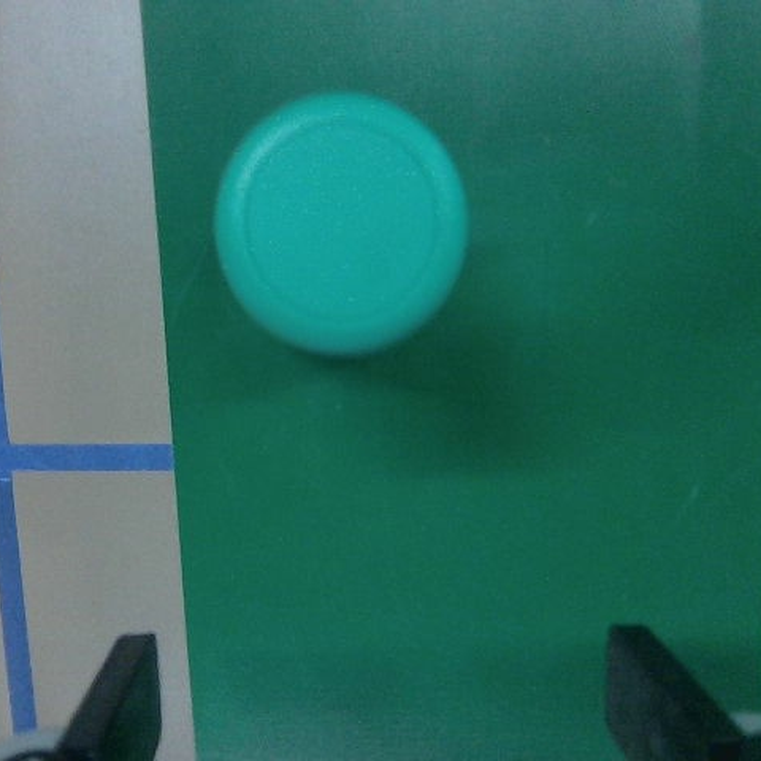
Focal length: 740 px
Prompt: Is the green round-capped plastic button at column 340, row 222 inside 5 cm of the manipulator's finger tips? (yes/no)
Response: no

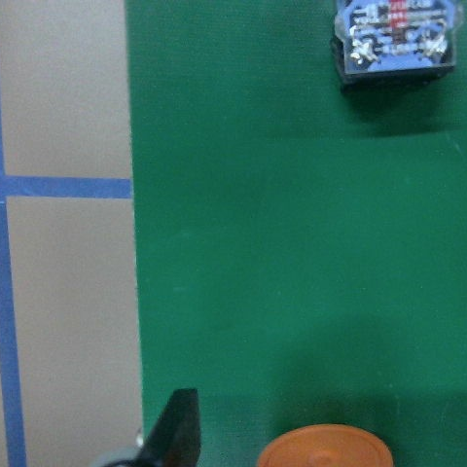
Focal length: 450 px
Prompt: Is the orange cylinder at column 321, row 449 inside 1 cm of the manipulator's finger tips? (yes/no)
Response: no

